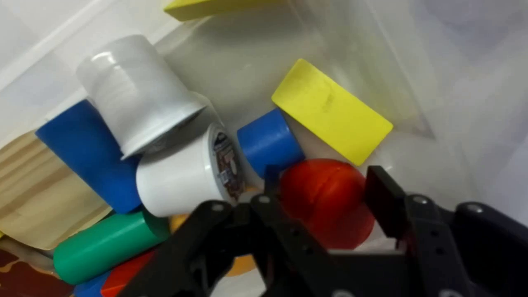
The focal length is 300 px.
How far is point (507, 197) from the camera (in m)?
0.22
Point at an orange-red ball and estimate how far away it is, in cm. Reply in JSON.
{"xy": [326, 208], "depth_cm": 15.7}
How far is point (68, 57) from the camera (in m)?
0.17
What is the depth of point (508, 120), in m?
0.20
